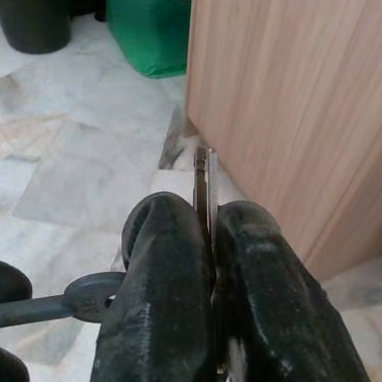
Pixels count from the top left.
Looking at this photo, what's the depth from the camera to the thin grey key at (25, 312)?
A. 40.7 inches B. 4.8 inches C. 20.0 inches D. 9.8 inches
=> B. 4.8 inches
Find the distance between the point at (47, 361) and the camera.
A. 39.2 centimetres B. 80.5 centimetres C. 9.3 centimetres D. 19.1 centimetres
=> B. 80.5 centimetres
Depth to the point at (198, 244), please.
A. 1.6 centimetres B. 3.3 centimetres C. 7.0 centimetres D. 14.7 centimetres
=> C. 7.0 centimetres
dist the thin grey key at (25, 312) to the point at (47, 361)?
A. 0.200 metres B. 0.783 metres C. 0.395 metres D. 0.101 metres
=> B. 0.783 metres
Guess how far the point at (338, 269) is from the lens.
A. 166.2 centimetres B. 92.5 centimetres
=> B. 92.5 centimetres
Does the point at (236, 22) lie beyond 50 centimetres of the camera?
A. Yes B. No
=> A. Yes
